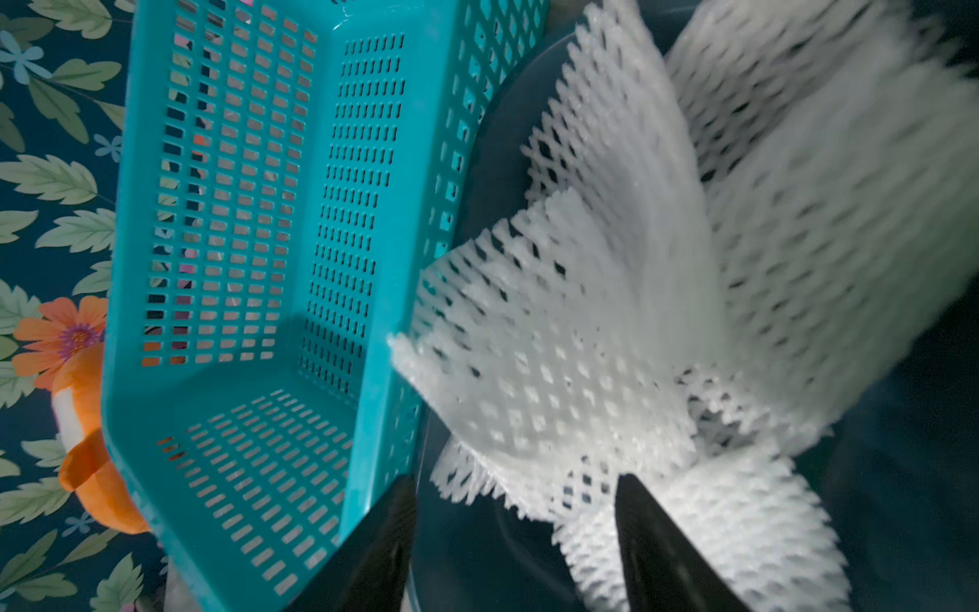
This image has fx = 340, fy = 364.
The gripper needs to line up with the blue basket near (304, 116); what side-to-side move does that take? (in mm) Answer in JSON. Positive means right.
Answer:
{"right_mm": -171}
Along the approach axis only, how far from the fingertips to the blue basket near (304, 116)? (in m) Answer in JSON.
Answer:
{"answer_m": 0.254}
